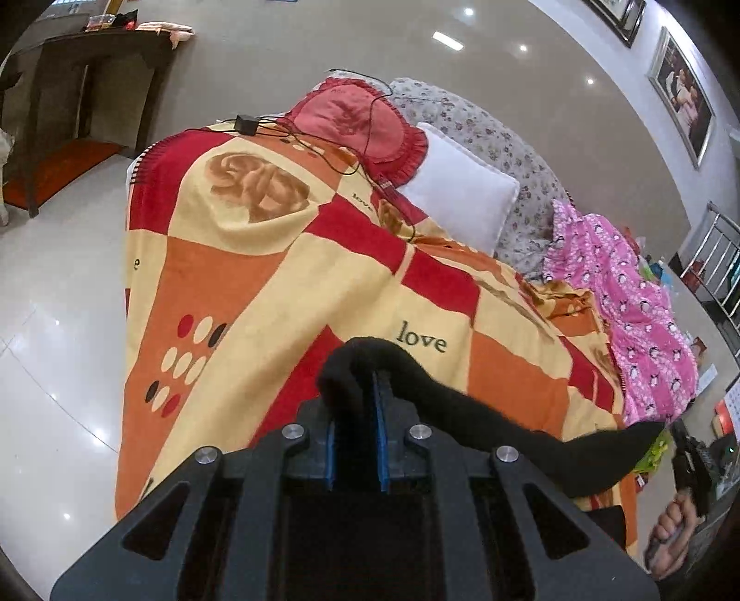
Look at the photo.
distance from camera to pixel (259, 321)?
22.9 cm.
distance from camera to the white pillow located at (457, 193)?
77.9 cm.
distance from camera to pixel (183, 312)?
34.5 cm.
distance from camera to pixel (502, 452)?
6.6 cm.
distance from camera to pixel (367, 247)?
32.3 cm.
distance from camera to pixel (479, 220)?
80.6 cm.
